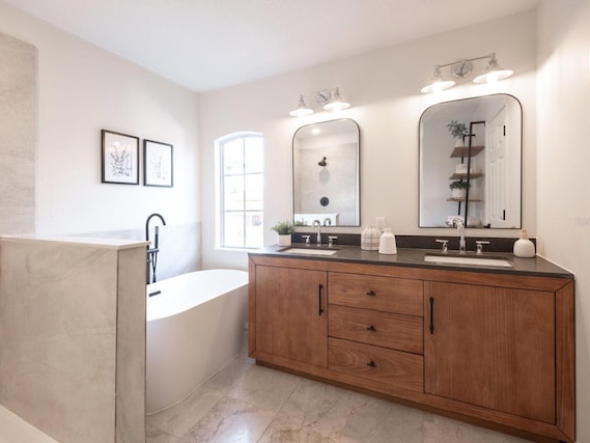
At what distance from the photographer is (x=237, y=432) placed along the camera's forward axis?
5.09ft

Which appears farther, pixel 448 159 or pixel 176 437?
pixel 448 159

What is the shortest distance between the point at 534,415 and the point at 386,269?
1017mm

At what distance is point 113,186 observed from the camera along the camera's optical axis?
7.88 ft

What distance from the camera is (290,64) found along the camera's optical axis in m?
2.62

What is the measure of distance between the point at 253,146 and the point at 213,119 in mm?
579

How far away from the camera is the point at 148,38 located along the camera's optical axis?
85.5 inches

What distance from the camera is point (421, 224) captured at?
2.28 m

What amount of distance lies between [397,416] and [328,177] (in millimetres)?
1884

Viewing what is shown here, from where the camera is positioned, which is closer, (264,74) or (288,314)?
(288,314)

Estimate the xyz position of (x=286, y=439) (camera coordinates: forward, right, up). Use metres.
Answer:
(1.51, -0.05, -1.19)

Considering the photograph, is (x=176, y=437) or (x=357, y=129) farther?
(x=357, y=129)

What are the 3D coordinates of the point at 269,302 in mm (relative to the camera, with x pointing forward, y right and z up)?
(2125, -203, -625)

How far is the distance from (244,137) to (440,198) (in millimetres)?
2135

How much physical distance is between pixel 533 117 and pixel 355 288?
1.75 meters

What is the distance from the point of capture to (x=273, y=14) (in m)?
1.92

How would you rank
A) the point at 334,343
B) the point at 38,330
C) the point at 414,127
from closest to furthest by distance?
the point at 38,330
the point at 334,343
the point at 414,127

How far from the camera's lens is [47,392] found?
1367mm

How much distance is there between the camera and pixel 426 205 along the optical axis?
226cm

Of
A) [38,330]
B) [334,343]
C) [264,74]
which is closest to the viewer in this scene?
[38,330]

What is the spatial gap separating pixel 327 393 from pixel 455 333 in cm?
93

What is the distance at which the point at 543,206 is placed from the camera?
1.87 metres

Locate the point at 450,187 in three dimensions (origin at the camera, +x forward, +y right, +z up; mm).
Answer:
(2210, 1227, 271)
